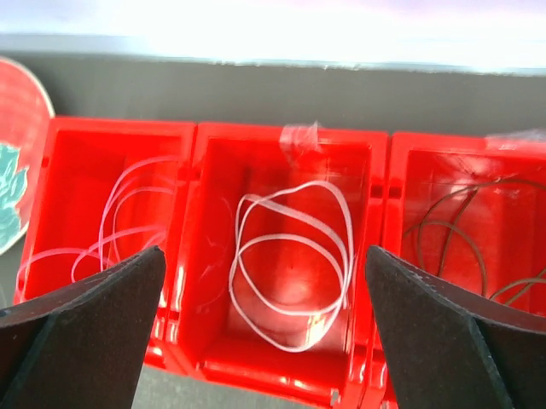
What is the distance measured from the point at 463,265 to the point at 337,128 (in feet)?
0.469

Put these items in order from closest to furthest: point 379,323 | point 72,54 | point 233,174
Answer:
point 379,323, point 233,174, point 72,54

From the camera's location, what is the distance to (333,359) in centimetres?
24.7

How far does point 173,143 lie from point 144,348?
0.484 ft

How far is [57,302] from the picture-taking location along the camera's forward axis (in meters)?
0.084

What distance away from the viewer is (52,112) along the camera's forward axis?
310 millimetres

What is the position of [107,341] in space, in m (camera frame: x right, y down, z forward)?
(-0.048, 0.039, 0.095)

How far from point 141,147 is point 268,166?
0.098 meters

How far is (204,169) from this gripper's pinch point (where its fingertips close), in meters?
0.089

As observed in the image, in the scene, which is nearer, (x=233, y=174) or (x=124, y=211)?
(x=233, y=174)

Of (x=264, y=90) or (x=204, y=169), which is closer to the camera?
(x=204, y=169)

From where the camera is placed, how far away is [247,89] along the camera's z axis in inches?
11.81

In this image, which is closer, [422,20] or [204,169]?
[204,169]

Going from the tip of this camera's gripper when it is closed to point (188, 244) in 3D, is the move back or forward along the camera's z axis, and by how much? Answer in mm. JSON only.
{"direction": "forward", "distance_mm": 60}

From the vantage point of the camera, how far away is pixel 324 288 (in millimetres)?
261

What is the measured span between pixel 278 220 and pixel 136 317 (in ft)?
0.560

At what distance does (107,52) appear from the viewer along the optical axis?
13.64 inches

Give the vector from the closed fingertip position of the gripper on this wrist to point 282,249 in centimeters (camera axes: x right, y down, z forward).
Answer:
(1.2, 1.4, 12.3)

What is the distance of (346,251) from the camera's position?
258 mm

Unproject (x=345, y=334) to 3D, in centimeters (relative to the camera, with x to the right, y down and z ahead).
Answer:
(5.4, 9.6, 25.1)

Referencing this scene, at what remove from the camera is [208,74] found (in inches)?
12.24

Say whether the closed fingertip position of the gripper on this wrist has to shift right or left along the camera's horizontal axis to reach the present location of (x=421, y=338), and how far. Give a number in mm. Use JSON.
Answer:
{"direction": "right", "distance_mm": 46}

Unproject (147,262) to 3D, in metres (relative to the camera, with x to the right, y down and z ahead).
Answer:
(-0.048, 0.021, 0.127)

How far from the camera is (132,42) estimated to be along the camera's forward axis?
34.0 centimetres

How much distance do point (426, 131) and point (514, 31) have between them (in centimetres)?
10.1

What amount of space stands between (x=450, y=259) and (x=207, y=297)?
179 millimetres

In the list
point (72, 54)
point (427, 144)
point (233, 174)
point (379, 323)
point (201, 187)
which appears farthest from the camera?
point (72, 54)
